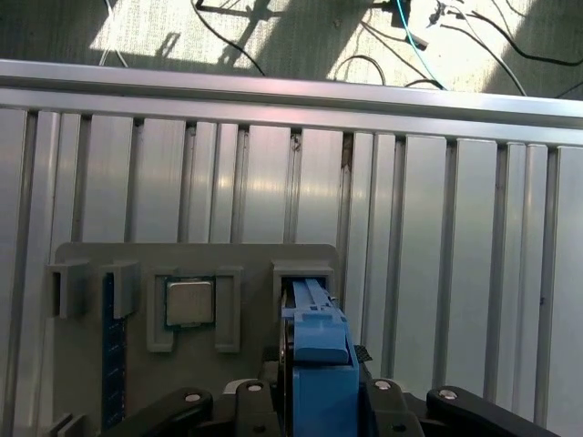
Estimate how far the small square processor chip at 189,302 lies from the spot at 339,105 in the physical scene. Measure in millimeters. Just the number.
184
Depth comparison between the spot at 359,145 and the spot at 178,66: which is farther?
spot at 178,66
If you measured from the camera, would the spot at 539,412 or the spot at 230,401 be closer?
spot at 230,401
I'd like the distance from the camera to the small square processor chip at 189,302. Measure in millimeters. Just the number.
251
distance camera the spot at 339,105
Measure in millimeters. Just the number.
277
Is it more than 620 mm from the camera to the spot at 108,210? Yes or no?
No
